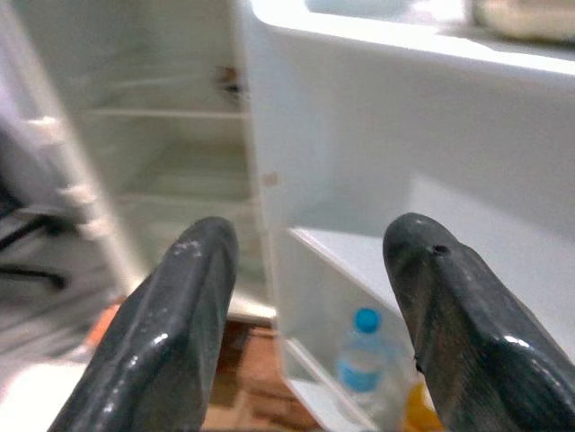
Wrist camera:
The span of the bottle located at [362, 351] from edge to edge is 6.9cm.
